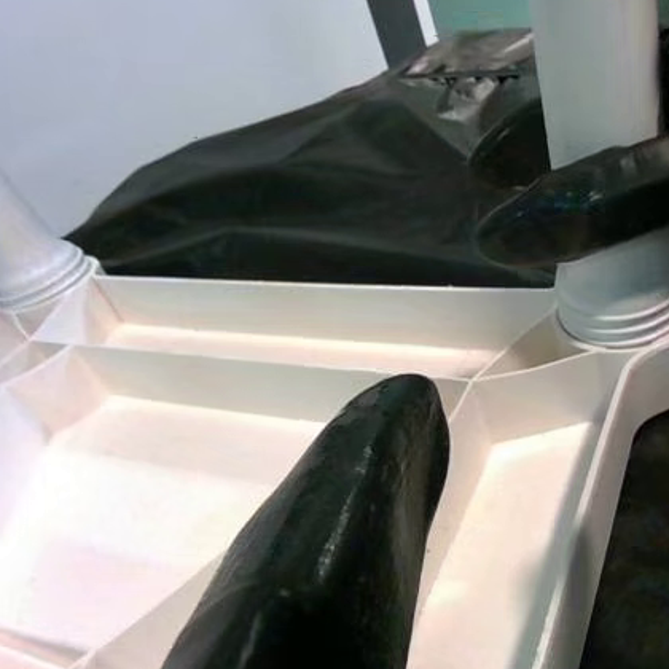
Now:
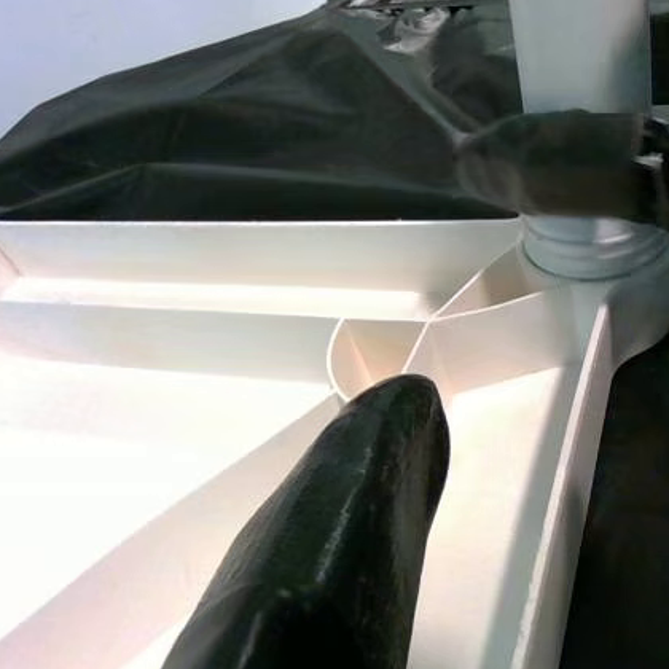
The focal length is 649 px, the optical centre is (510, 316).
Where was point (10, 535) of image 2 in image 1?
[110, 556]
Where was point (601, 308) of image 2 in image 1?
[624, 369]
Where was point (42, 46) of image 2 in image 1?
[145, 113]
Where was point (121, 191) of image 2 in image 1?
[208, 249]
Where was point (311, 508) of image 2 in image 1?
on the gripper
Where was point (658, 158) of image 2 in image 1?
moved
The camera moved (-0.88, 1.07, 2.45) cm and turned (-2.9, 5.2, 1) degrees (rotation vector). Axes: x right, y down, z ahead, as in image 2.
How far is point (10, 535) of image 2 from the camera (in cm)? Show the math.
In image 1: (110, 556)
Lens distortion: small
With the camera's turn undone = (110, 556) rotated by (2.9, -5.2, -1) degrees = (36, 541)
Disparity in x = 36 − 10 = 26 px
Pixels from centre = 36 − 510 = -474 px
Depth = (focal length × move right − pixels from centre × move ahead) ÷ disparity = (649 × (-0.88) − (-474) × 2.45) ÷ 26 = (-571.12 − (-1161.3)) ÷ 26 = 590.18 ÷ 26 = 22.7 cm
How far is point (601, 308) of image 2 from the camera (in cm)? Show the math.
In image 1: (624, 369)
Lens distortion: small
With the camera's turn undone = (624, 369) rotated by (2.9, -5.2, -1) degrees = (564, 334)
Disparity in x = 564 − 601 = -37 px
Pixels from centre = 564 − 510 = 54 px
Depth = (focal length × move right − pixels from centre × move ahead) ÷ disparity = (649 × (-0.88) − 54 × 2.45) ÷ (-37) = (-571.12 − 132.3) ÷ (-37) = -703.42 ÷ (-37) = 19.0 cm
